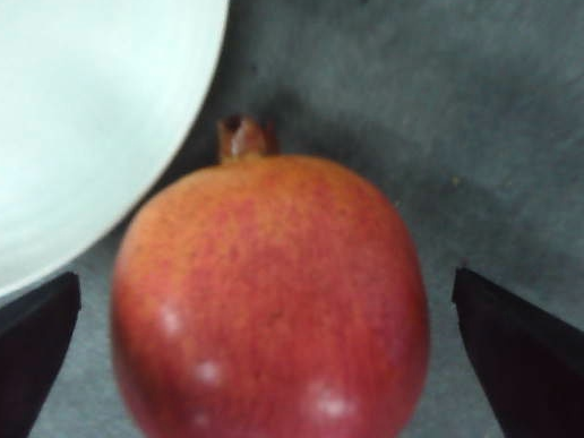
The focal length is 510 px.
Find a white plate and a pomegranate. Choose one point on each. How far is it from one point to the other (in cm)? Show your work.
White plate: pixel (62, 16), depth ≈ 17.3 cm
Pomegranate: pixel (269, 301), depth ≈ 9.6 cm
Difference across the image ≈ 10.3 cm
Depth difference = 17.3 - 9.6 = 7.7 cm
Straight-line distance = √(difference across the image² + depth difference²) = √(10.3² + 7.7²) = 12.9 cm
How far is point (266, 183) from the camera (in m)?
0.11
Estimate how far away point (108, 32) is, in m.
0.17
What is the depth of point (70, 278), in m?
0.12
